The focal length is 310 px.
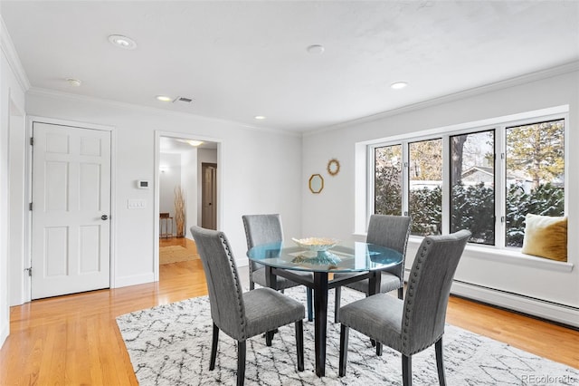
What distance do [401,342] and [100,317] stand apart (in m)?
2.77

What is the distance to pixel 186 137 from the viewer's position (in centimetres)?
437

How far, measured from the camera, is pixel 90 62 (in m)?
2.63

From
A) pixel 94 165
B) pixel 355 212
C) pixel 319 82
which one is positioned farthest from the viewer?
pixel 355 212

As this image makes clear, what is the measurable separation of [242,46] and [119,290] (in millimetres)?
3197

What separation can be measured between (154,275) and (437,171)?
13.2 ft

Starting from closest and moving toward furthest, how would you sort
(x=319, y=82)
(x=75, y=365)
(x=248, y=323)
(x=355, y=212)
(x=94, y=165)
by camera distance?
(x=248, y=323)
(x=75, y=365)
(x=319, y=82)
(x=94, y=165)
(x=355, y=212)

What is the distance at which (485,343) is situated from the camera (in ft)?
7.91

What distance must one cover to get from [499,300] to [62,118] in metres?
5.18

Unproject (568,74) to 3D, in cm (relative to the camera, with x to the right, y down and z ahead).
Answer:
(245, -103, 269)

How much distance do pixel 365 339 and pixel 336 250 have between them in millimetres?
747

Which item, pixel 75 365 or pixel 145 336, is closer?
pixel 75 365

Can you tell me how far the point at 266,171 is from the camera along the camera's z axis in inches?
209

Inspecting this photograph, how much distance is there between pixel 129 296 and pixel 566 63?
16.0 feet

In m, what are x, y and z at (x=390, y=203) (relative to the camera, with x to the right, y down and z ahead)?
(1.53, 0.16, 4.64)

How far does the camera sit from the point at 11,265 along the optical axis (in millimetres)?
3205

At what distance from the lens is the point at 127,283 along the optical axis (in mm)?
3900

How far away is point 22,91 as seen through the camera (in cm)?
313

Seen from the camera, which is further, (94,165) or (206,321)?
(94,165)

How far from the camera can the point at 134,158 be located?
397cm

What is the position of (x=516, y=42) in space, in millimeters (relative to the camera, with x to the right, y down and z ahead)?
(1658, -1102, 2244)

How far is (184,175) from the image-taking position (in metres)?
8.42

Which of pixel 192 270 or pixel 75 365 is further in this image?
pixel 192 270
